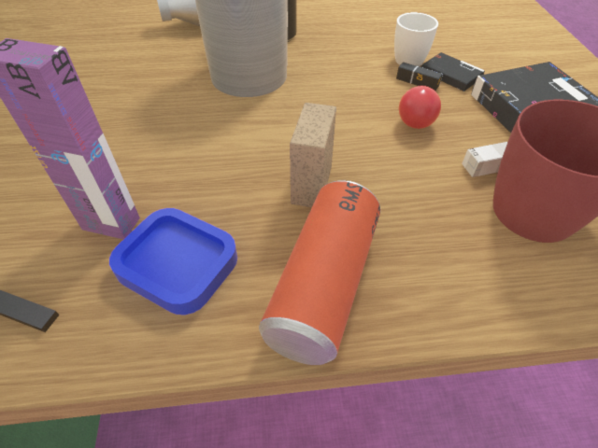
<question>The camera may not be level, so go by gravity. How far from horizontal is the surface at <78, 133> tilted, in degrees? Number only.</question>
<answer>90</answer>
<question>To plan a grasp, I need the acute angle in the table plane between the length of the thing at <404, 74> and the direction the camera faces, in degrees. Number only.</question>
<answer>58</answer>
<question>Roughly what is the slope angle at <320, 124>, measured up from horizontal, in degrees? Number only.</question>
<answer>0</answer>
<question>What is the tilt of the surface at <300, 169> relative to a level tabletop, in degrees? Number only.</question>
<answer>90</answer>
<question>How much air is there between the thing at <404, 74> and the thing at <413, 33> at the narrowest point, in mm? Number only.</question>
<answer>14</answer>
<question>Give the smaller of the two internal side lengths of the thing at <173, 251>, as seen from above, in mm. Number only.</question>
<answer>57</answer>
